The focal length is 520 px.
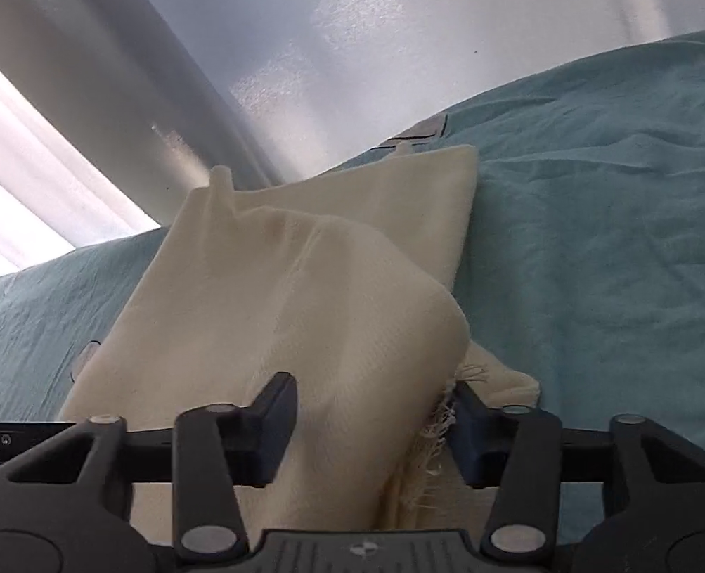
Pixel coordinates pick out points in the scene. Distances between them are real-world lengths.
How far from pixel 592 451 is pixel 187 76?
447 mm

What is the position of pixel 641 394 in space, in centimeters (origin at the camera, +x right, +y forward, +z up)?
(10.0, 16.1, -3.8)

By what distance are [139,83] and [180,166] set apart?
0.099 m

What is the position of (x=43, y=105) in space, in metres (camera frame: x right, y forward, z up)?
(-0.297, 0.420, 0.170)

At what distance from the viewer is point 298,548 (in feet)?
0.190

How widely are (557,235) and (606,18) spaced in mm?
215

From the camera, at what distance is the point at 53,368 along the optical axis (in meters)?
0.428

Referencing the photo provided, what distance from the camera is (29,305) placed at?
577mm

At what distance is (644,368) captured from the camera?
0.542 feet

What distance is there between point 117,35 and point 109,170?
0.150 metres

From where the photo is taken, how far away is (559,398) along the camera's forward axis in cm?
17.6

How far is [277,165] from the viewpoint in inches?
19.83

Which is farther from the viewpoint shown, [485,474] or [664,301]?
[664,301]

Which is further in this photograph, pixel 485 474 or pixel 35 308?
pixel 35 308

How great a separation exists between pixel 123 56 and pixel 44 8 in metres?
0.089

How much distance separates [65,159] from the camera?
517 mm

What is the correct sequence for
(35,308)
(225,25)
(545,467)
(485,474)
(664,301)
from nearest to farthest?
(545,467), (485,474), (664,301), (225,25), (35,308)

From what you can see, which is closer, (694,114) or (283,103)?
(694,114)

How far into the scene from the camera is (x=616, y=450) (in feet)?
0.251

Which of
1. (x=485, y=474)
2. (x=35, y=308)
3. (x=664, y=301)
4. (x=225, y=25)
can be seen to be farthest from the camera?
(x=35, y=308)

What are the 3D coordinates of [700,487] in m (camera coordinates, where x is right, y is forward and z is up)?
(0.050, 0.060, -0.030)

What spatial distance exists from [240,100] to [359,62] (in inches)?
4.71

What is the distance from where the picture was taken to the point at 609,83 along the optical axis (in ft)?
0.919
